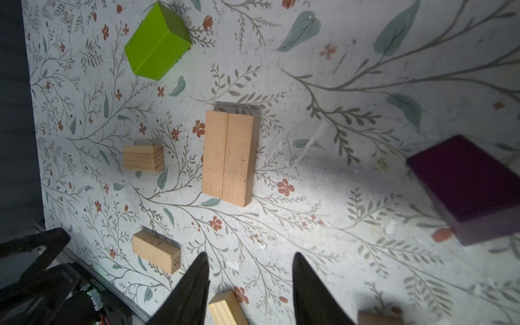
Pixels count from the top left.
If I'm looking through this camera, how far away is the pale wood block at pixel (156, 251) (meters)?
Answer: Approx. 0.227 m
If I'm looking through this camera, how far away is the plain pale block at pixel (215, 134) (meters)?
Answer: Approx. 0.164 m
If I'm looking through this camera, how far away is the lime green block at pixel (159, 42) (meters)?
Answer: Approx. 0.164 m
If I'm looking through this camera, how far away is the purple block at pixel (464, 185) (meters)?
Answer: Approx. 0.093 m
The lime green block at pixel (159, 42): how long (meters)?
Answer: Approx. 0.068 m
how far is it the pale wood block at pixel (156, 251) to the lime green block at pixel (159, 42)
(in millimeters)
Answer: Approx. 219 mm
